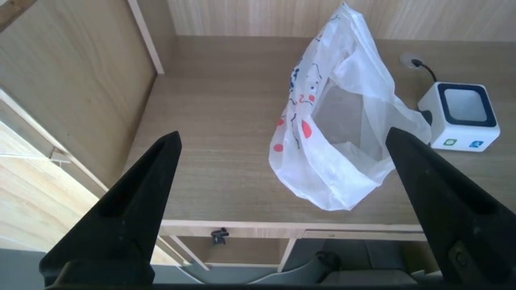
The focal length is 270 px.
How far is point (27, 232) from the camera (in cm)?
68.9
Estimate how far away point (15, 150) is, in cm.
33.2
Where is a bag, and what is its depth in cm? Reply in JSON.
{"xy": [330, 160], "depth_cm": 36.6}
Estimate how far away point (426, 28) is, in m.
0.634
